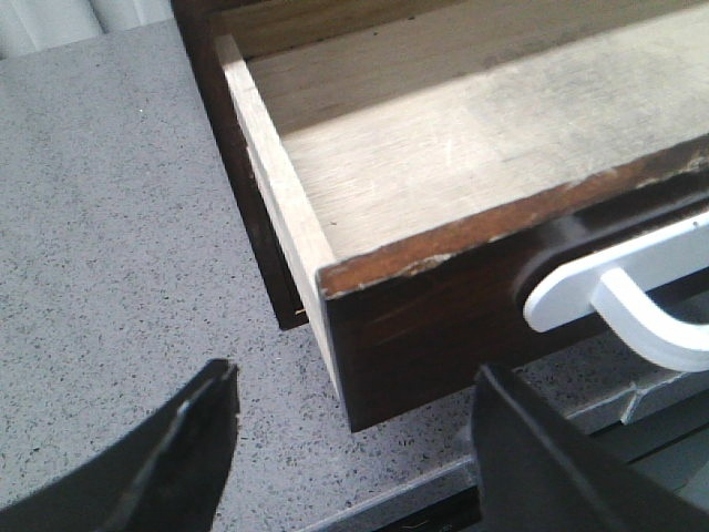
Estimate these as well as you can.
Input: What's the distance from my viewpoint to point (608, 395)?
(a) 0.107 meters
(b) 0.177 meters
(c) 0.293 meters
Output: (c)
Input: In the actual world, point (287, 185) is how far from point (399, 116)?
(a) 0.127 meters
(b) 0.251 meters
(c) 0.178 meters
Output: (a)
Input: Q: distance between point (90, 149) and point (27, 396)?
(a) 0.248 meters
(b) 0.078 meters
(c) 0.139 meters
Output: (a)
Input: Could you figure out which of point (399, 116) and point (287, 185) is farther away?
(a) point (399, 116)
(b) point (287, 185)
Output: (a)
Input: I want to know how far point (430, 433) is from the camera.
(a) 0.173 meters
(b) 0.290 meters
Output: (b)
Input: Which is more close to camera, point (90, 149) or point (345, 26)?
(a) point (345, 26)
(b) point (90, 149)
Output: (a)
